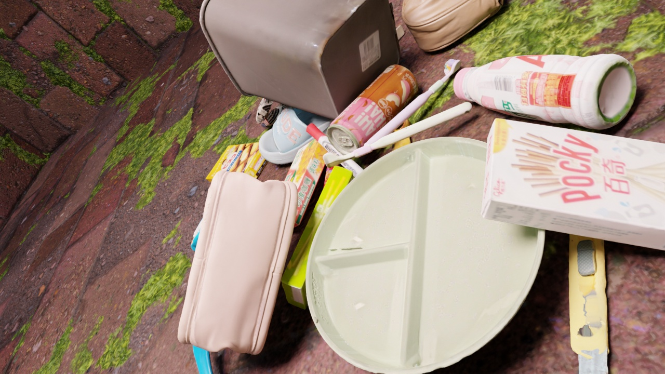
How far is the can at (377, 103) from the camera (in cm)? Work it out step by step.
Edges: (334, 147), (411, 72)
Physical size across the line of sight ≈ 15.0 cm
Size in pixels = sqrt((411 - 334)^2 + (147 - 72)^2) = 107 px
Focal length ≈ 480 px
Distance = focal length * physical size / size in pixels = 480 * 15.0 / 107 = 67.3 cm
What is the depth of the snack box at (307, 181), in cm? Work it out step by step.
Edges: (326, 150), (295, 225)
Physical size across the line of sight ≈ 12.1 cm
Size in pixels = sqrt((326 - 295)^2 + (225 - 150)^2) = 81 px
Distance = focal length * physical size / size in pixels = 480 * 12.1 / 81 = 71.7 cm
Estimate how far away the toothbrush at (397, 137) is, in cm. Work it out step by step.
Edges: (325, 161), (472, 107)
Physical size across the line of sight ≈ 19.2 cm
Size in pixels = sqrt((472 - 325)^2 + (161 - 107)^2) = 157 px
Distance = focal length * physical size / size in pixels = 480 * 19.2 / 157 = 58.7 cm
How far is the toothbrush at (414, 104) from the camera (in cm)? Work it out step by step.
Edges: (376, 141), (458, 59)
Physical size across the line of sight ≈ 15.4 cm
Size in pixels = sqrt((458 - 376)^2 + (141 - 59)^2) = 116 px
Distance = focal length * physical size / size in pixels = 480 * 15.4 / 116 = 63.7 cm
